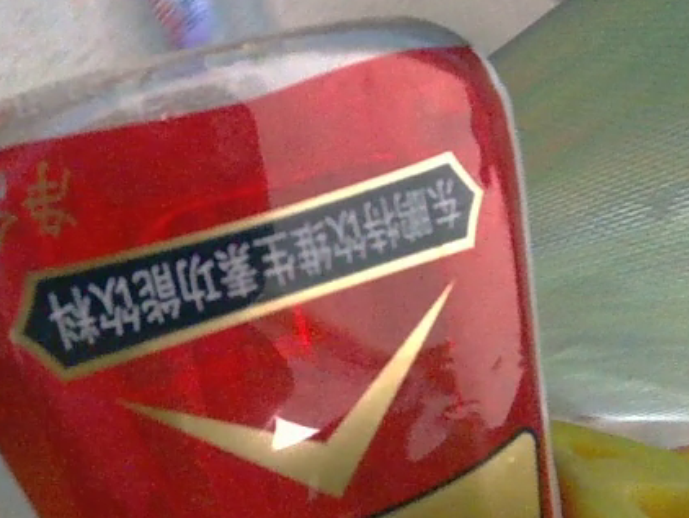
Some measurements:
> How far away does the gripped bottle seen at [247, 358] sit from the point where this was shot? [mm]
57 millimeters
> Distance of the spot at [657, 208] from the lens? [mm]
242 millimeters
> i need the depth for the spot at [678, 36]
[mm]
236 millimeters
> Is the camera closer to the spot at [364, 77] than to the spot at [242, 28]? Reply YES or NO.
YES
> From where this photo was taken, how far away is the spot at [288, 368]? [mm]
58 millimeters
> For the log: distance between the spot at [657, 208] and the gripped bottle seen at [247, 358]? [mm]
224 millimeters
